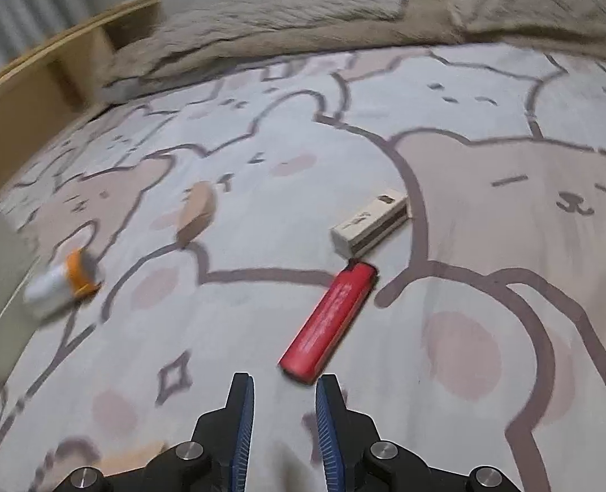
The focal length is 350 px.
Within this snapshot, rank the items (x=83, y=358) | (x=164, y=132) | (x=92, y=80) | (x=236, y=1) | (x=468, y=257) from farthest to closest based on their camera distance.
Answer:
(x=92, y=80) → (x=236, y=1) → (x=164, y=132) → (x=83, y=358) → (x=468, y=257)

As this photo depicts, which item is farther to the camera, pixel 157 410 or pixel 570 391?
pixel 157 410

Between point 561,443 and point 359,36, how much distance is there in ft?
2.307

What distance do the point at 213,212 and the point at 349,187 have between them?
0.123 m

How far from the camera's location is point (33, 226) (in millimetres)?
460

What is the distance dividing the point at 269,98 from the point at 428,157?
301mm

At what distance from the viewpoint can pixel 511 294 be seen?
6.57 inches

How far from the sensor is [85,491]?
0.167 feet

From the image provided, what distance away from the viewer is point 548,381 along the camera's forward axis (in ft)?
0.411

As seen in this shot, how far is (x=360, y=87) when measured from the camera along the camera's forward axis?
43.0 cm

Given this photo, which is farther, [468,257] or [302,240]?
[302,240]

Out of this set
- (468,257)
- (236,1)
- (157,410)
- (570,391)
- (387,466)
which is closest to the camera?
(387,466)

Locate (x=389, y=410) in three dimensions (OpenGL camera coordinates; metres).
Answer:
(0.040, -0.073, -0.141)

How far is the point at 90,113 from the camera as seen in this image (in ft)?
2.858

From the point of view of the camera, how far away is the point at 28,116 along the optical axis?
83.2cm

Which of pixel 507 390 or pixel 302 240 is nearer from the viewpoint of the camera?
pixel 507 390

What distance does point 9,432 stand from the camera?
178mm

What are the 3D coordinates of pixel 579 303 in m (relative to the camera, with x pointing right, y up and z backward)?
(0.154, -0.025, -0.148)

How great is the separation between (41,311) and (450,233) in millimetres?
355

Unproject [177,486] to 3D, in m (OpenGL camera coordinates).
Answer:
(-0.027, -0.050, -0.058)

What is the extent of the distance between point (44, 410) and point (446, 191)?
1.143ft

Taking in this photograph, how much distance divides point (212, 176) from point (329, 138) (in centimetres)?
13.2

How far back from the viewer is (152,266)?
10.96 inches
